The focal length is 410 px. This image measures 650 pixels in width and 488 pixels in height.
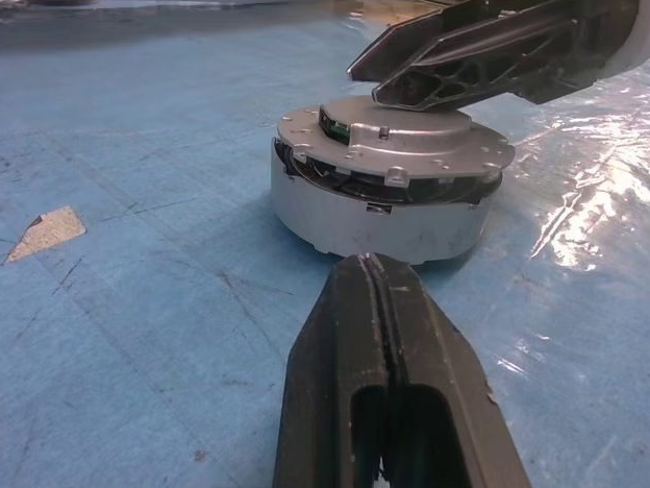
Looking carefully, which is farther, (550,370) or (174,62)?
(174,62)

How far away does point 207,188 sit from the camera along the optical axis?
19.9 centimetres

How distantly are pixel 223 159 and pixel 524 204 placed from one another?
16.1 centimetres

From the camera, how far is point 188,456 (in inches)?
3.75

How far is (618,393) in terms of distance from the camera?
12.0cm

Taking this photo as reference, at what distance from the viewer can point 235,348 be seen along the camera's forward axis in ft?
0.40

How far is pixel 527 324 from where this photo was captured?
0.459 ft

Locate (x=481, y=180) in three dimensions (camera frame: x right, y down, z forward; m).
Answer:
(0.055, -0.022, 0.145)

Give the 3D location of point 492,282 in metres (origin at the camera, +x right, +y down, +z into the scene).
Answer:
(0.064, 0.015, 0.157)

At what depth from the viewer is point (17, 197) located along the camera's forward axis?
180 mm

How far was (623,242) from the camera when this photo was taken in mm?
189

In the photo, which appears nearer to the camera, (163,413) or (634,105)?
(163,413)

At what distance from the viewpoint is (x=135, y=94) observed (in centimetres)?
30.4

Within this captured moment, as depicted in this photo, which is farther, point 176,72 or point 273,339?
point 176,72

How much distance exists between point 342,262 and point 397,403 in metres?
0.04

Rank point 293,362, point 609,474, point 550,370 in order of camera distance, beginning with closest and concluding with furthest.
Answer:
point 293,362
point 609,474
point 550,370

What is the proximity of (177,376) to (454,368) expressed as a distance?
80 mm

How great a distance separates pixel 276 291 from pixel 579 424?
9.8 cm

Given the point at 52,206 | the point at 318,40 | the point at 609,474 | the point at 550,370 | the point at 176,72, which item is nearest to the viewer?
the point at 609,474

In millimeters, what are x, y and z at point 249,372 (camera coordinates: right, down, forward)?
(-21, 36, 115)

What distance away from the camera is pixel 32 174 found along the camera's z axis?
19.8 centimetres

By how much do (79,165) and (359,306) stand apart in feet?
0.65
